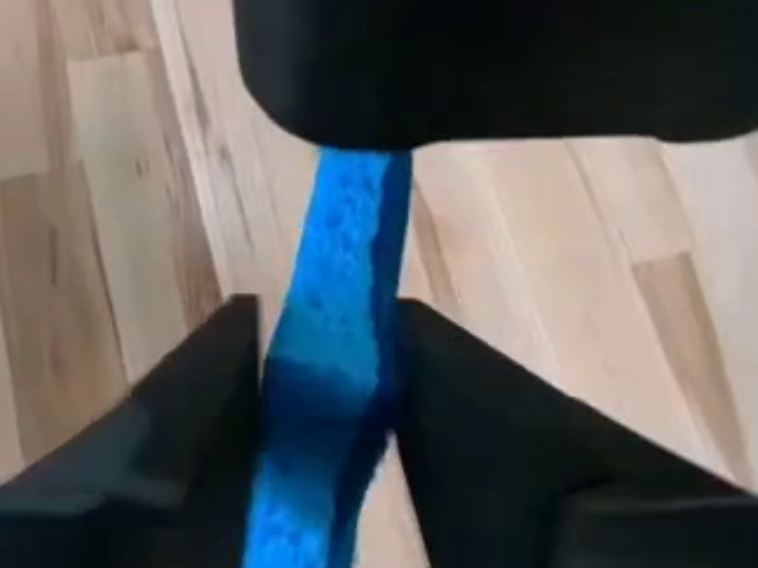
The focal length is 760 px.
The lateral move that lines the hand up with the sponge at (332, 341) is 2 mm to the left.
